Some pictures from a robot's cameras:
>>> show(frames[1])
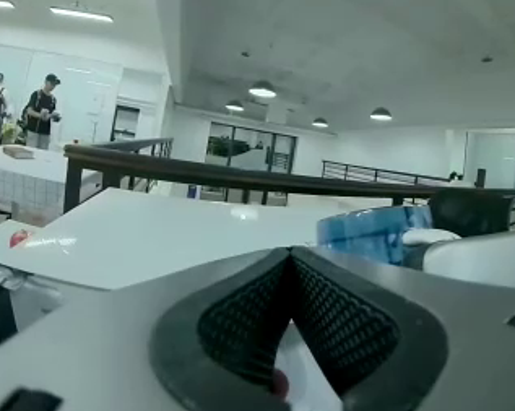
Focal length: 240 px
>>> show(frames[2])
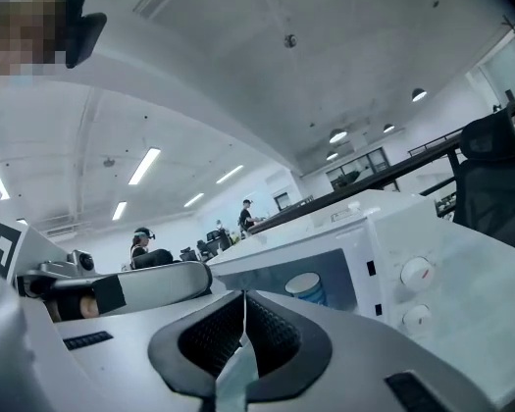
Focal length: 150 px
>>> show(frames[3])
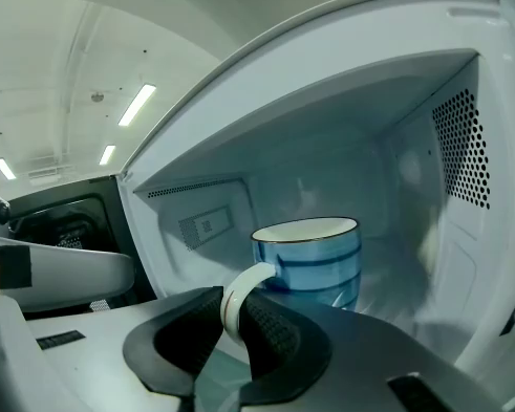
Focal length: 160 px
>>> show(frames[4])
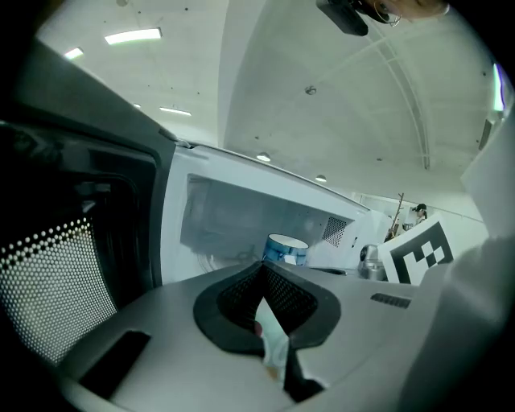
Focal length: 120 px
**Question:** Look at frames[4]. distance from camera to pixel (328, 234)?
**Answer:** ~0.8 feet

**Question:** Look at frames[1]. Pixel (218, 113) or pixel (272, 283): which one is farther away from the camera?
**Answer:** Pixel (218, 113)

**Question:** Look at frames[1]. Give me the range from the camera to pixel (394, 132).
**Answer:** ~18.0 feet

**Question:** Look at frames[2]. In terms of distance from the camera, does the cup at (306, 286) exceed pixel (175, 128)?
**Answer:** Nope

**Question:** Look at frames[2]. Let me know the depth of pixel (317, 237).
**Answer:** ~0.7 feet

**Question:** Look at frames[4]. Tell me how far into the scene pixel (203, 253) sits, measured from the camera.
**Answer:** ~0.8 feet

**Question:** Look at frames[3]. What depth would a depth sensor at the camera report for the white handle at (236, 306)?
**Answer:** ~0.3 feet

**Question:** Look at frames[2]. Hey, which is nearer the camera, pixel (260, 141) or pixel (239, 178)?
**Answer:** Pixel (260, 141)

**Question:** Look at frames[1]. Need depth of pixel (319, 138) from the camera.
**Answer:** ~19.4 feet

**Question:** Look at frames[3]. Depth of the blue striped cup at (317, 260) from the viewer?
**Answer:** ~0.3 feet

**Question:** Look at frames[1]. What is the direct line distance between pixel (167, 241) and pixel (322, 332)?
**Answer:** ~0.6 feet

